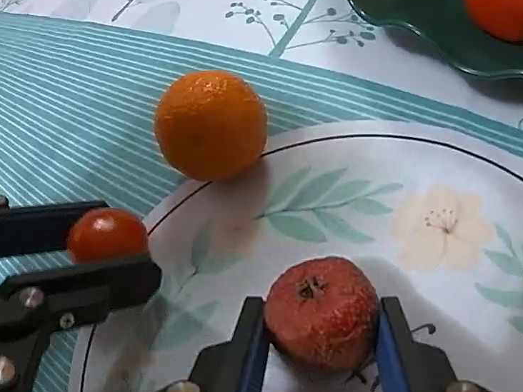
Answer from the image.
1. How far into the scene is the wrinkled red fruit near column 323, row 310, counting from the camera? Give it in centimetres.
10.5 centimetres.
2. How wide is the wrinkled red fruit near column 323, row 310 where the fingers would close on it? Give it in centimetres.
Somewhere near 2.9 centimetres.
